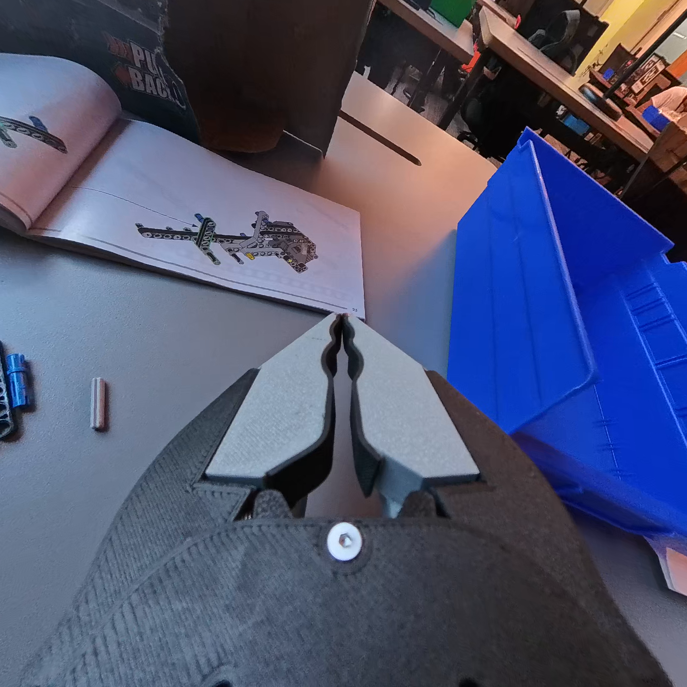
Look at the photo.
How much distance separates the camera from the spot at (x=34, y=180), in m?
About 0.147 m.

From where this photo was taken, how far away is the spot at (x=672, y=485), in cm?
Looks like 22.0 cm.

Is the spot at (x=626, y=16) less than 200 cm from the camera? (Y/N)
N

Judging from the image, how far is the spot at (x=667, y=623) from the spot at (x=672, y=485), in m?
About 0.092 m.

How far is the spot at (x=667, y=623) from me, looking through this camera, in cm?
19.7 cm or so.

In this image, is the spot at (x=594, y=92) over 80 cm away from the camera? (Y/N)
Y

